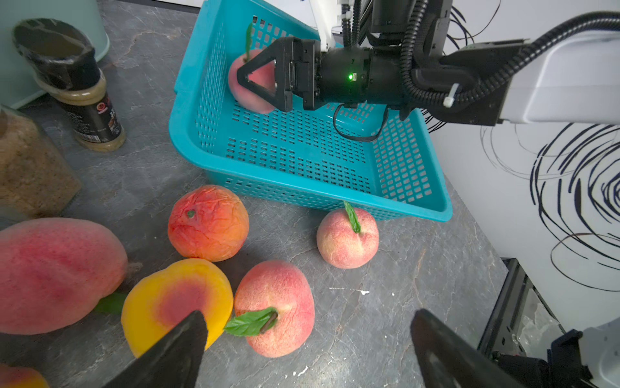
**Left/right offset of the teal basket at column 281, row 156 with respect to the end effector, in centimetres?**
4.1 cm left.

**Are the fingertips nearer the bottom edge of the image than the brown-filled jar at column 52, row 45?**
Yes.

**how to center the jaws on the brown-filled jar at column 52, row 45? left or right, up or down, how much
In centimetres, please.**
17.7 cm left / 10.8 cm up.

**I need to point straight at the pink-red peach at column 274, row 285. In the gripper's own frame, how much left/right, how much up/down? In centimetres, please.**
2.9 cm left / 6.4 cm down.

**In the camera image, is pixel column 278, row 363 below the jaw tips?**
Yes.

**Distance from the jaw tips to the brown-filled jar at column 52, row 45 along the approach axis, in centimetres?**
Roughly 11.6 cm.

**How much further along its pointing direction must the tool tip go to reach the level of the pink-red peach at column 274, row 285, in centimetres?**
Roughly 7.6 cm.

